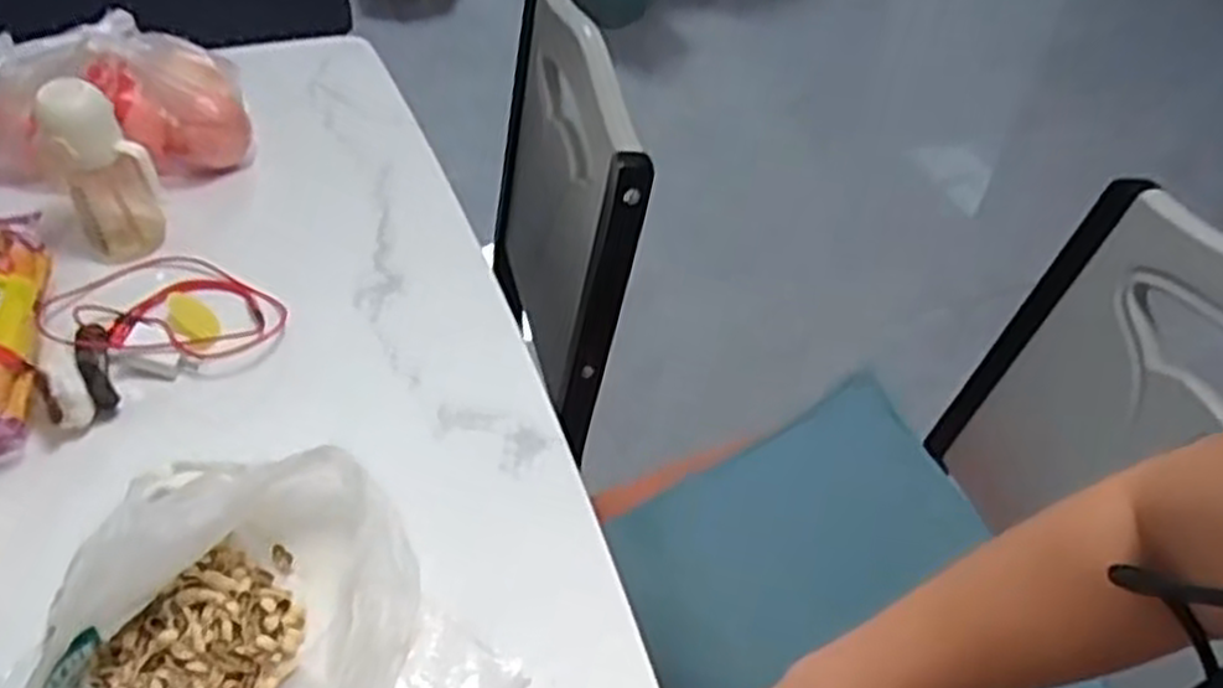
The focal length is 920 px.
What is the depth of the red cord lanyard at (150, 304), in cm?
87.1
